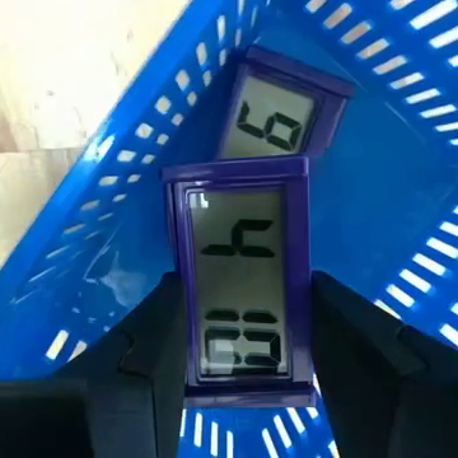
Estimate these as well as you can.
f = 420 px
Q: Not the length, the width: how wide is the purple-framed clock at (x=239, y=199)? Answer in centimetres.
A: Close to 3.0 centimetres.
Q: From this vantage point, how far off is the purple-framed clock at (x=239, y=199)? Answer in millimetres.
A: Somewhere near 101 millimetres.
